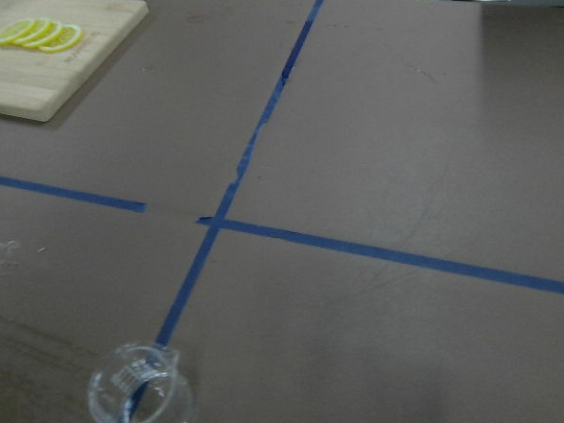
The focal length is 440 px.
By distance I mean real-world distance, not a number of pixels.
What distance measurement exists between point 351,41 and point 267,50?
10.3 centimetres

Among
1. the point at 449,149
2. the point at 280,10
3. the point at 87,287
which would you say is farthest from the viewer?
the point at 280,10

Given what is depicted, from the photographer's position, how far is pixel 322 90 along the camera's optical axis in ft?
1.599

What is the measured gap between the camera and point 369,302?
334mm

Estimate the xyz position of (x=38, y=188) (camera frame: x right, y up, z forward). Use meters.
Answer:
(-0.237, 0.022, 0.428)

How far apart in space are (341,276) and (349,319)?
1.40 inches

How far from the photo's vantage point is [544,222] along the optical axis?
36.6 centimetres

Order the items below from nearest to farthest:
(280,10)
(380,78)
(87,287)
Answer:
(87,287)
(380,78)
(280,10)

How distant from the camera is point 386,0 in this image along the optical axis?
0.590 m

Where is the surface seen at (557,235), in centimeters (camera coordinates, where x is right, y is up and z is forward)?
(22.0, -1.9, 35.8)

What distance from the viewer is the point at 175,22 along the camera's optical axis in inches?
23.51

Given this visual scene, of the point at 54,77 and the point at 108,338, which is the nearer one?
the point at 108,338

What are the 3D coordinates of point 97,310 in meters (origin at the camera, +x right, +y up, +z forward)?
(-0.144, -0.077, 0.345)

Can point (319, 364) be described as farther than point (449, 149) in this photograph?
No

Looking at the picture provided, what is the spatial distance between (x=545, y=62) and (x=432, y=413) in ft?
1.333

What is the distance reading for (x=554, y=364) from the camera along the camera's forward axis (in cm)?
29.9

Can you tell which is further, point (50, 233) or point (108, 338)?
point (50, 233)

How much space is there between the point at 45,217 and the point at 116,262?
94mm

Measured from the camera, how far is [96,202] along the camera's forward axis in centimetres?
41.2

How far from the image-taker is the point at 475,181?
396 millimetres

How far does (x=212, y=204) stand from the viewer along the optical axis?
0.401 m

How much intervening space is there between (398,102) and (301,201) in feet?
0.545

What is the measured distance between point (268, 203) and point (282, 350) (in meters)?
0.133
